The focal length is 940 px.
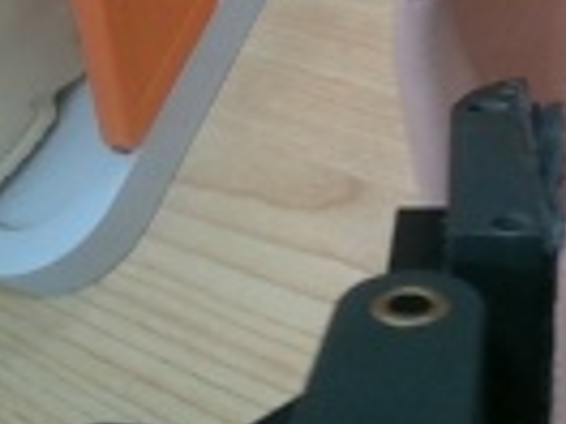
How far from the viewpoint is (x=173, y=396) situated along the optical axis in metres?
0.182

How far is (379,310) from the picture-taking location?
0.072 metres

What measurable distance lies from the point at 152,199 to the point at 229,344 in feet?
0.117

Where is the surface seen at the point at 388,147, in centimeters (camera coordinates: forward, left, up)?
(18.1, -2.1, 1.2)

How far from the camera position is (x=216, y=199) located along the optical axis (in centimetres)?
19.4

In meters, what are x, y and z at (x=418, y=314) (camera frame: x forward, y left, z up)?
(0.072, -0.010, -0.008)

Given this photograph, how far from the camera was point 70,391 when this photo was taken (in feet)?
0.632

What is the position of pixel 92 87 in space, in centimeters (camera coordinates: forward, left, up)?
(18.5, 3.4, 2.4)

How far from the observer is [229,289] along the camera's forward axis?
185 millimetres

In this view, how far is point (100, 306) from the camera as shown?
197mm

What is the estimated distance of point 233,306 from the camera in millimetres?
183

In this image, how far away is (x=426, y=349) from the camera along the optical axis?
67 millimetres

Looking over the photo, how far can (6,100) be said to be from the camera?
0.191m
